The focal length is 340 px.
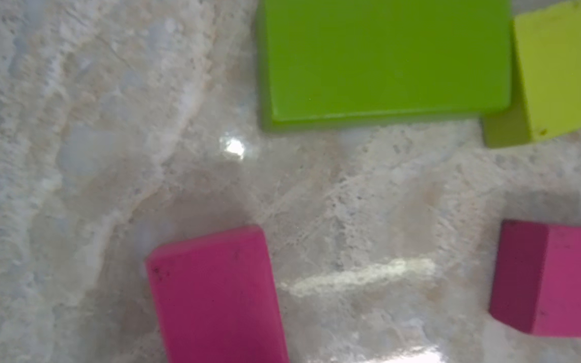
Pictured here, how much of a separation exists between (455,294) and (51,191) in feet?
0.39

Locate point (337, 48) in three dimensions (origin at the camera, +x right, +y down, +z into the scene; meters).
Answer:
(0.010, -0.028, 0.083)

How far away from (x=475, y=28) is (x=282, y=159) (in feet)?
0.18

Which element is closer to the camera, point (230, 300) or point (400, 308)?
point (230, 300)

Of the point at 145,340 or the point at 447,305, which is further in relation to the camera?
the point at 447,305

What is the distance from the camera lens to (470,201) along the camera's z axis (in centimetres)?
10.9

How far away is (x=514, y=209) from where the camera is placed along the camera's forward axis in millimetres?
112

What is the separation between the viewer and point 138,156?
0.09 meters

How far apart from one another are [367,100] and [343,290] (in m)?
0.05

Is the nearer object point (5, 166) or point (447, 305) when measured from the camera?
point (5, 166)

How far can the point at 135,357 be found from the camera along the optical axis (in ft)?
0.28

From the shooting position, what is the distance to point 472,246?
0.11 metres

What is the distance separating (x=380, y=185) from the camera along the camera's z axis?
102 millimetres

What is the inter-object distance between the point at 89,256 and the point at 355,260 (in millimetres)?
73

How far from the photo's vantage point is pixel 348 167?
100mm

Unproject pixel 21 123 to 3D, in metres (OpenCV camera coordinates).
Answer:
(-0.068, -0.014, 0.080)

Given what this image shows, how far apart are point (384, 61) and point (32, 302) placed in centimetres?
10.5

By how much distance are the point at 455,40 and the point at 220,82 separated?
5.7 centimetres

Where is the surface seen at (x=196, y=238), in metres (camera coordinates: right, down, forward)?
(-0.024, 0.014, 0.084)

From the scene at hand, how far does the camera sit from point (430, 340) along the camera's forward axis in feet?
0.35

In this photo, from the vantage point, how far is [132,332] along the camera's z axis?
0.281 feet
